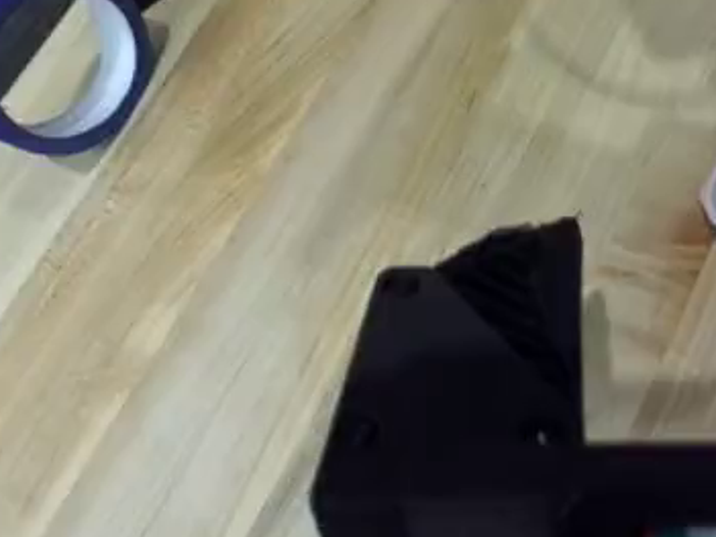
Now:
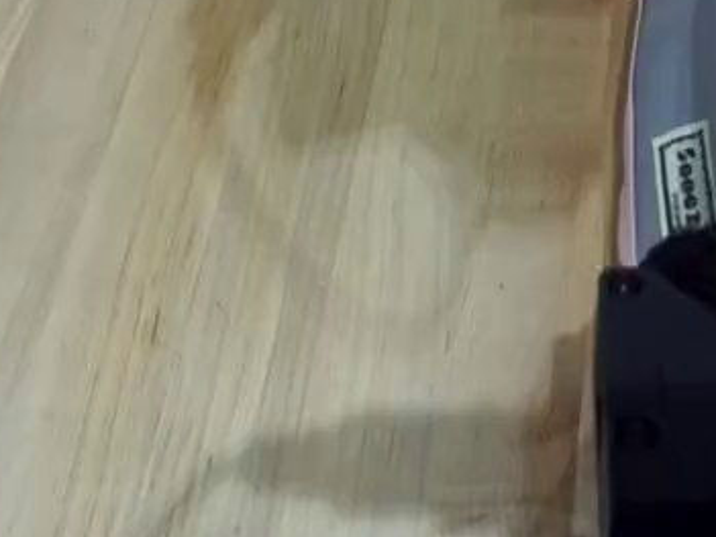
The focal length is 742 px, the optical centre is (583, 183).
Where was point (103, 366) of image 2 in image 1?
[438, 112]
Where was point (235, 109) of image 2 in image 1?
out of view
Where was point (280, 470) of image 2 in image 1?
[521, 204]
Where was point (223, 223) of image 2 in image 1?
[526, 47]
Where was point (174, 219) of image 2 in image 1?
[499, 36]
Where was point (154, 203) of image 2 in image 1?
[489, 23]
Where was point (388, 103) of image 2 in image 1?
out of view
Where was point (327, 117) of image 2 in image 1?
out of view
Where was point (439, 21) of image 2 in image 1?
out of view
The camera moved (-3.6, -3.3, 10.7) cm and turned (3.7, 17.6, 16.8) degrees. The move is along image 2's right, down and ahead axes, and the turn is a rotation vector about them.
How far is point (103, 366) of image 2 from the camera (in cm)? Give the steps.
Match in image 1: (438, 112)
Lens distortion: small
Without the rotation = (438, 112) rotated by (-3.7, -17.6, -16.8) degrees = (172, 240)
Shift in y = 240 - 366 = -126 px
Pixels from centre = 240 - 183 = 57 px
Depth = (focal length · move down - pixels from centre · move ahead) / shift = (742 · (-3.3) - 57 · 10.7) / (-126) = (-2448.6 - 609.9) / (-126) = -3058.5 / (-126) = 24.3 cm
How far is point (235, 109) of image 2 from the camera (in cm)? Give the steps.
Match in image 1: out of view, so can't triangulate
Estimated depth ≈ 28.2 cm
